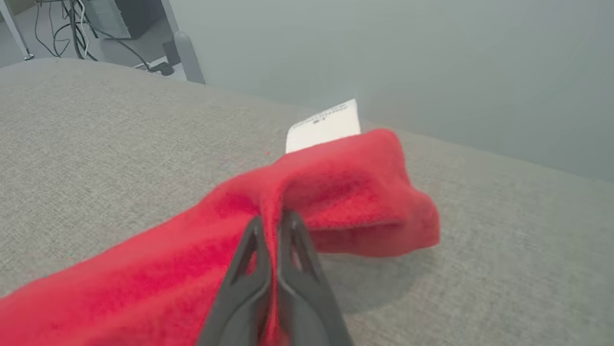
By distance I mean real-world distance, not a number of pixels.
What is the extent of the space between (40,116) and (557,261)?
379 mm

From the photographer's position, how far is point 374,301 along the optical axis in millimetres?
142

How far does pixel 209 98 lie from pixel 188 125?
44 mm

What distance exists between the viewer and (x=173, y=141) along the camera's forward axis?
0.823 ft

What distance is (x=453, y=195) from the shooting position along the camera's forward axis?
0.184 m

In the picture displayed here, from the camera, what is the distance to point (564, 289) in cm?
14.0

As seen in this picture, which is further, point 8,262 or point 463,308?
point 8,262

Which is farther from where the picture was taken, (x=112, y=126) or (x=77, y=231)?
(x=112, y=126)

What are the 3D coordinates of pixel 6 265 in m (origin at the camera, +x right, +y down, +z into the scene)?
(-0.155, 0.048, 0.178)

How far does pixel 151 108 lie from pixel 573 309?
0.287m

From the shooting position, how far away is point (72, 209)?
0.676 ft

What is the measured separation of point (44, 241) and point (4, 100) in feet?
0.879

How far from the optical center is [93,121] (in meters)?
0.291

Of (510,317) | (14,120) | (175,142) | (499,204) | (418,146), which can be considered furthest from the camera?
(14,120)

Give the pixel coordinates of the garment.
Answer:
(85,314)

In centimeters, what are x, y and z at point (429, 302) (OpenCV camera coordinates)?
(4.4, 4.7, 14.0)

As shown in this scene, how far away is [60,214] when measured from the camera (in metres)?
0.204

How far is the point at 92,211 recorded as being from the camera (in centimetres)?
20.2
